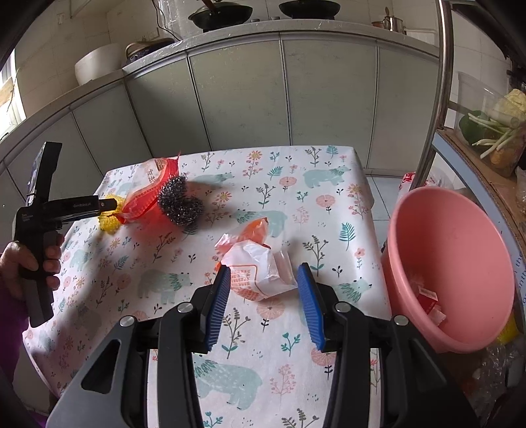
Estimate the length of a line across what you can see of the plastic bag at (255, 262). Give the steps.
True size: about 4.7 cm
Edges: (248, 240), (268, 297)
Size in pixels = sqrt((268 - 248)^2 + (297 - 240)^2) = 60 px
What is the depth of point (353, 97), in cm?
69.2
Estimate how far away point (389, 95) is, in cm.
63.7
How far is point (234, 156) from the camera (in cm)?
31.5
